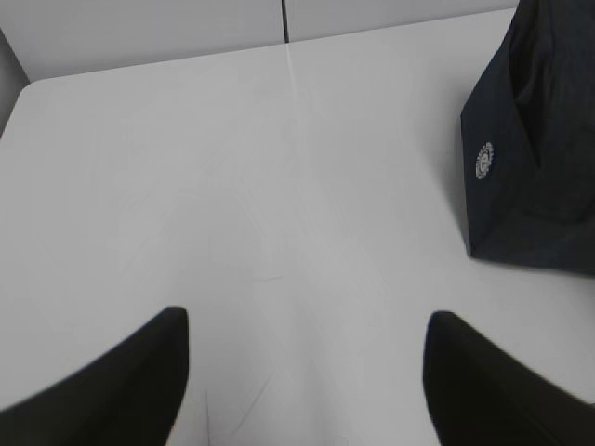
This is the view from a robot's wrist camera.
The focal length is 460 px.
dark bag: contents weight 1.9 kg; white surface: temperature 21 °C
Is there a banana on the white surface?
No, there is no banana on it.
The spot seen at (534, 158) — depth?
About 290mm
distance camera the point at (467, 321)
About 358mm
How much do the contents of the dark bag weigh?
1.9 kg
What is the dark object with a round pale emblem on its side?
It looks like a black bag.
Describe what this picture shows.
A black bag with a small round pale logo sits at the right side of a mostly bare white surface, with two dark gripper fingers blurred at the bottom.
